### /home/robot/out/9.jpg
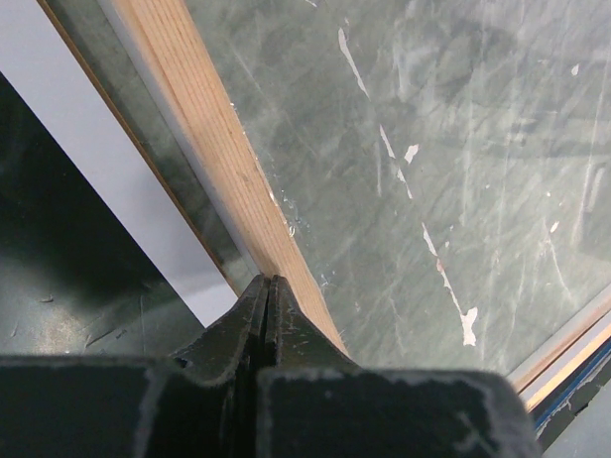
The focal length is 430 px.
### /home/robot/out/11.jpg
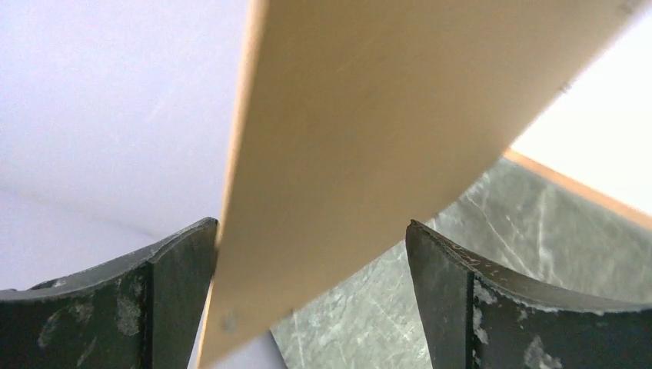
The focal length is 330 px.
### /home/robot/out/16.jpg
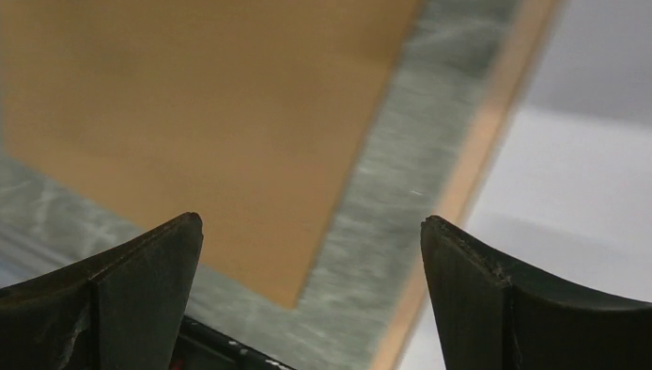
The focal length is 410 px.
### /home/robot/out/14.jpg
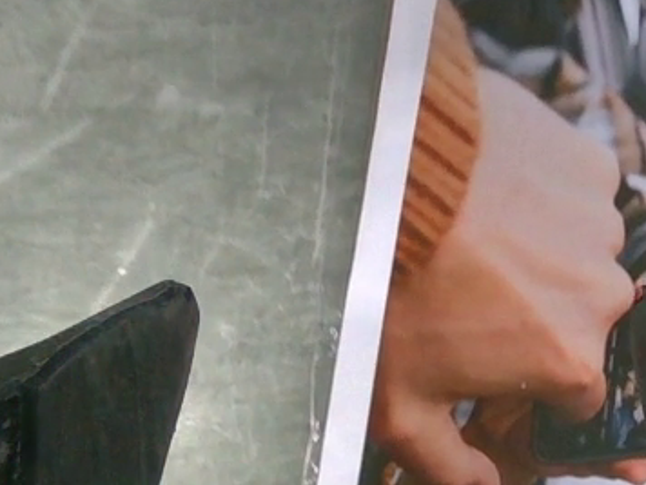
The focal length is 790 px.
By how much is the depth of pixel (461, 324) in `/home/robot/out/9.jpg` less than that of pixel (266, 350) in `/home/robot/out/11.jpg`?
32.3 cm.
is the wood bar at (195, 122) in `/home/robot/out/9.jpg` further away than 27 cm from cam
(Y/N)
N.
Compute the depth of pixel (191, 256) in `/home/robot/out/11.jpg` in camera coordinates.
11.7 cm.
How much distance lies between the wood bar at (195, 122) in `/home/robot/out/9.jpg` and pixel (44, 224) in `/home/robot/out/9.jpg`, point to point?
5.3 cm.
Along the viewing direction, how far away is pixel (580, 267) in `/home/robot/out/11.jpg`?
37.1 cm.
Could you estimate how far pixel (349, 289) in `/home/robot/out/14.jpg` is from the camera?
29.9 cm.
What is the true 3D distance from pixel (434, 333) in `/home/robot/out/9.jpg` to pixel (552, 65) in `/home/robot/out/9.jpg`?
15.2 cm.
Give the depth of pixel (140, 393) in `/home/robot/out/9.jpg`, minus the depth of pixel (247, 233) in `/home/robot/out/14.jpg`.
-26.3 cm.
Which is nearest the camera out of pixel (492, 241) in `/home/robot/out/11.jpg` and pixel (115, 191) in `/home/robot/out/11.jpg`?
Pixel (492, 241) in `/home/robot/out/11.jpg`.
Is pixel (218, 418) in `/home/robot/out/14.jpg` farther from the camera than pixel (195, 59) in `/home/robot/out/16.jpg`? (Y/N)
Y.
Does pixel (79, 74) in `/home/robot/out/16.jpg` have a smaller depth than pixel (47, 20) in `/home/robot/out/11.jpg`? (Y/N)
Y.
